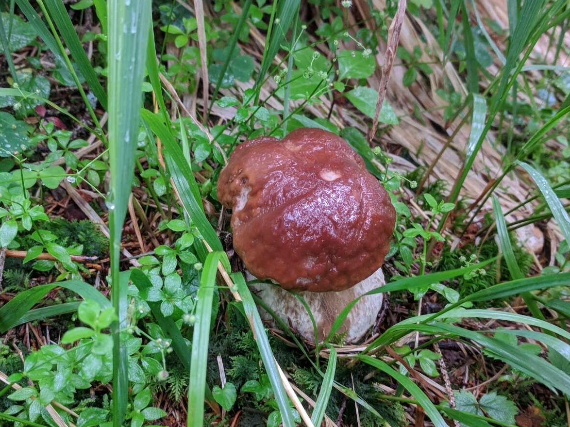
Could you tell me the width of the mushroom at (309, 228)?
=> 69 mm
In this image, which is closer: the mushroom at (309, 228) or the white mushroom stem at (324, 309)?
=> the mushroom
